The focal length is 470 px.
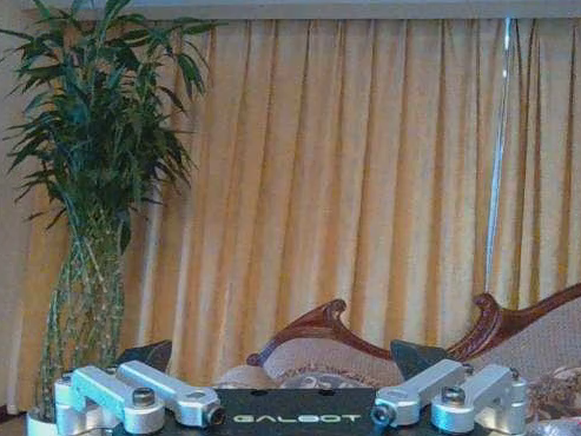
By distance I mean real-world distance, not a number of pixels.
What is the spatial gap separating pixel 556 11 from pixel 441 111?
26.88 inches

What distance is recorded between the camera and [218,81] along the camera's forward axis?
2.590 m

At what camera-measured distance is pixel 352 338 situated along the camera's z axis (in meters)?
1.823

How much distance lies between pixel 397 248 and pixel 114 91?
1512mm

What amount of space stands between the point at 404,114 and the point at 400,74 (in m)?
0.212

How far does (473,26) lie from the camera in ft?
8.130

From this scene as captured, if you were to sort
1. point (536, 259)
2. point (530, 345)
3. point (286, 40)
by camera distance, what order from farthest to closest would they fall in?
point (286, 40), point (536, 259), point (530, 345)

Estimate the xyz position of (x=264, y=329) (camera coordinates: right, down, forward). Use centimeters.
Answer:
(-13.7, 58.7, 241.5)

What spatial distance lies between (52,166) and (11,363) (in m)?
1.317

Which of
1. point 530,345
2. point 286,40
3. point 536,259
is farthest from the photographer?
point 286,40

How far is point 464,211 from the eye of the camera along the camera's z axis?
2344 millimetres

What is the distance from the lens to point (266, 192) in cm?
249.4

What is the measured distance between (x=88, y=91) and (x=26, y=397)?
1.793 meters

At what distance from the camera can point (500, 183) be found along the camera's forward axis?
235.6 centimetres

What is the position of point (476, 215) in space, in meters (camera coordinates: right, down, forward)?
(0.911, -0.012, 2.343)

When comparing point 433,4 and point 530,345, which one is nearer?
point 530,345

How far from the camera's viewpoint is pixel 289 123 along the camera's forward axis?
252.1 cm

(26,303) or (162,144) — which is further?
(26,303)

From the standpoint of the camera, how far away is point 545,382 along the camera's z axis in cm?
155.5

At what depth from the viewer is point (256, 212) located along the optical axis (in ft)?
8.149

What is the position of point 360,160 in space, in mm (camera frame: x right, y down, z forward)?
(356, -293, 2446)

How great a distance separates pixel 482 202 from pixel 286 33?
1.359 m

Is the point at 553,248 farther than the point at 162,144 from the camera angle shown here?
Yes
